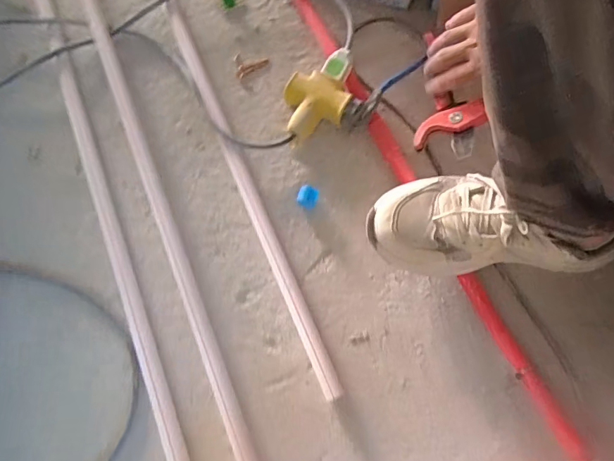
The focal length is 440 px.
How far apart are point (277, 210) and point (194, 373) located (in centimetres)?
21.1

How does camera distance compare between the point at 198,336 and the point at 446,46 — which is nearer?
the point at 198,336

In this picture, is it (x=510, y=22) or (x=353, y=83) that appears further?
(x=353, y=83)

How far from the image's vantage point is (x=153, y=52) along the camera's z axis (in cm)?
62.4

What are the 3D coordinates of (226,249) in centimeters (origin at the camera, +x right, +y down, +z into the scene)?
(-9.7, 2.2, 52.3)

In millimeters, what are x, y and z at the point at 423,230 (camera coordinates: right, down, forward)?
(121, 0, 455)

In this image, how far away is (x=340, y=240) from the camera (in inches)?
20.91

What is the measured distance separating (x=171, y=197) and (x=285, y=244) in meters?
0.152

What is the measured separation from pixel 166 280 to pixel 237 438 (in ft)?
0.627

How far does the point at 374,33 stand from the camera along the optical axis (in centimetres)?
64.5

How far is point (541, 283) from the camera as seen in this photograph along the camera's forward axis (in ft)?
1.654

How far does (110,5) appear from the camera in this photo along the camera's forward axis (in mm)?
659

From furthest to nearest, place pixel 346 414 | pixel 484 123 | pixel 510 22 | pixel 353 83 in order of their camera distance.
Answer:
1. pixel 353 83
2. pixel 484 123
3. pixel 346 414
4. pixel 510 22

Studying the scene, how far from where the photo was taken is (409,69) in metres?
0.596

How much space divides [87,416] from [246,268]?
0.225 m

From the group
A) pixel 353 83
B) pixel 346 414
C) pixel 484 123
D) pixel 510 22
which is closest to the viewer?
pixel 510 22

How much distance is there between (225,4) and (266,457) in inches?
24.25

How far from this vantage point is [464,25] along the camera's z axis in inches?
20.37

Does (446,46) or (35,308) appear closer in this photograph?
(35,308)

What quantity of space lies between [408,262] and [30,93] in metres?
0.540

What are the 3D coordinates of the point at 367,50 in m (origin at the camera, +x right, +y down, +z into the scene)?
(0.089, -0.263, 0.638)

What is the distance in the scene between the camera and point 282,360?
47.7 cm

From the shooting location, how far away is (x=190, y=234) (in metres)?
0.526
